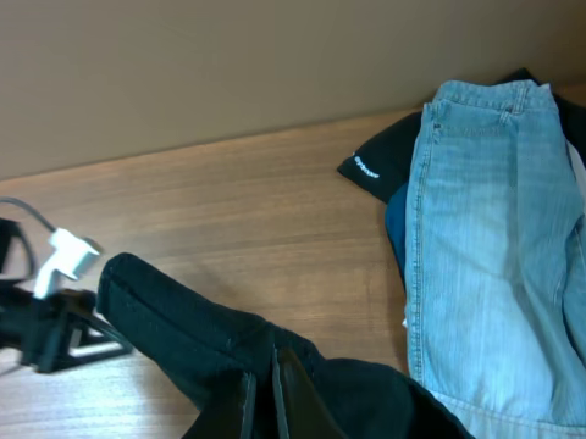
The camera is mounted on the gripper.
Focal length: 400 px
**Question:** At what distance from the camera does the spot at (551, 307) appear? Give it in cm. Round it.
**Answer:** 45 cm

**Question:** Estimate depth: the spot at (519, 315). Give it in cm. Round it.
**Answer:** 45 cm

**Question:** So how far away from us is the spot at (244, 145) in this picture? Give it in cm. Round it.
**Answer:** 72 cm

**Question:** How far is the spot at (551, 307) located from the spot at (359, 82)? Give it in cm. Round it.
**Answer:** 42 cm

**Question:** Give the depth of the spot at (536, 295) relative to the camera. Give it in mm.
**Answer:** 453 mm

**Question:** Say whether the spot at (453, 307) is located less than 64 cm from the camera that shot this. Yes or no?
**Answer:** Yes

